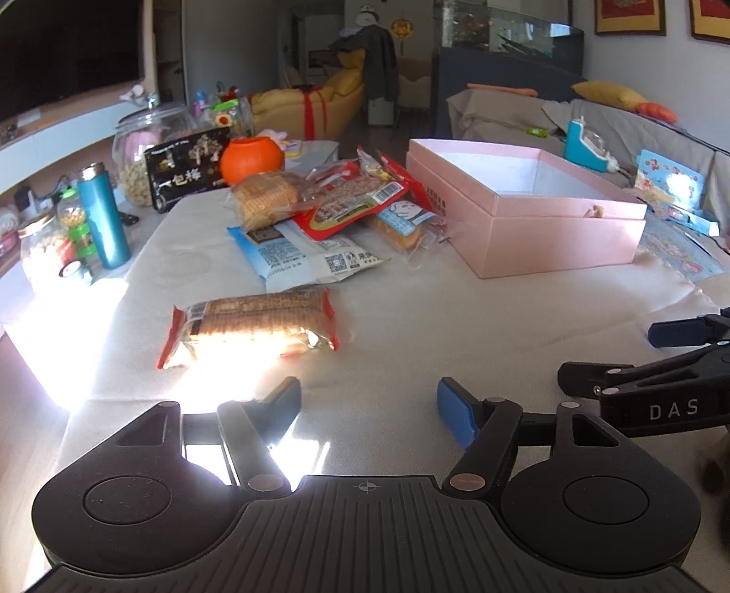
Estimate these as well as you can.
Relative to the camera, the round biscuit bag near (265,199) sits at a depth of 0.277 m.
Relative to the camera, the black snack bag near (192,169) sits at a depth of 0.709 m.
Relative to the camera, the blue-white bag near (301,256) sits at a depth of 0.242 m.
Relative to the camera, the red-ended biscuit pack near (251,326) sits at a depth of 0.176 m.
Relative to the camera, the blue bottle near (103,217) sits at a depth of 0.448 m.
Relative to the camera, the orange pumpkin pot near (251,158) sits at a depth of 0.682 m.
